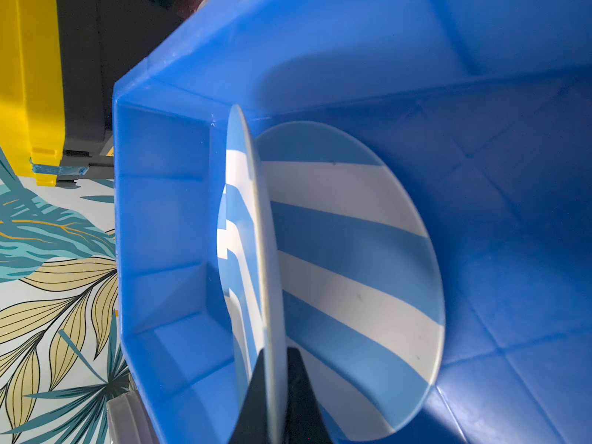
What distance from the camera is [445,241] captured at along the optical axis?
0.424 feet

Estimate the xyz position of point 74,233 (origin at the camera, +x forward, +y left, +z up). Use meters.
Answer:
(0.542, 0.512, -0.025)

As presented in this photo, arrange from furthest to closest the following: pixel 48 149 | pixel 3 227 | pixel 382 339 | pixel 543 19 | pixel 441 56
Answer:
pixel 3 227, pixel 48 149, pixel 382 339, pixel 441 56, pixel 543 19

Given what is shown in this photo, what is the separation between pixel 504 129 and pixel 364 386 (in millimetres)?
136

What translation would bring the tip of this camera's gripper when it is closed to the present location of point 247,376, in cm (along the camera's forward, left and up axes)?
(7.0, 2.4, -4.7)

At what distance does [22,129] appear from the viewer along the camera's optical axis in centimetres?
20.8

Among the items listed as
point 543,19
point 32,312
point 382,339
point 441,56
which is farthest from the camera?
point 32,312

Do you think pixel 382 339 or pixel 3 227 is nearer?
pixel 382 339

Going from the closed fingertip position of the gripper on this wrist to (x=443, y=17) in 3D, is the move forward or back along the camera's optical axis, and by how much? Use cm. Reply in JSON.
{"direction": "back", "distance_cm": 2.0}

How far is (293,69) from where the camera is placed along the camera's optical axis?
11.9 cm

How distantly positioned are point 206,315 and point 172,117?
0.705 ft

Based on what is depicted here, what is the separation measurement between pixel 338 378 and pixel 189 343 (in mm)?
172

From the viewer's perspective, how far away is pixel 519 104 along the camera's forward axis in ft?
0.353

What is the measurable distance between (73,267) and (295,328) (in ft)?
2.093

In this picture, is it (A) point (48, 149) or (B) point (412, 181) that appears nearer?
(B) point (412, 181)

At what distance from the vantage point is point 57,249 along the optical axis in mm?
522

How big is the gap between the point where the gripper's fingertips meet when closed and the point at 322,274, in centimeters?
7.0

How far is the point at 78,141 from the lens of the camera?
8.72 inches

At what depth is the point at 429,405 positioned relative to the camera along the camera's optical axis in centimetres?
13.9

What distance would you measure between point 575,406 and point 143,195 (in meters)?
0.306

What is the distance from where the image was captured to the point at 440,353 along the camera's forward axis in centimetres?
12.5

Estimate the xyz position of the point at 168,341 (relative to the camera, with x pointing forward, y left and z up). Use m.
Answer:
(0.254, 0.133, -0.117)

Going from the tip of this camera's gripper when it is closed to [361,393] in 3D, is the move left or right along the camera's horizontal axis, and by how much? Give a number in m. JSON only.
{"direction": "right", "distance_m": 0.044}

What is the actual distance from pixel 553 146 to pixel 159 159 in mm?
278

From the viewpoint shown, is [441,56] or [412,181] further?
[412,181]

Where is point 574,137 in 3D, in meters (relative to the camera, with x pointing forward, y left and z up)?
(0.099, -0.102, 0.029)

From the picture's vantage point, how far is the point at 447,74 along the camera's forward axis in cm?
11.1
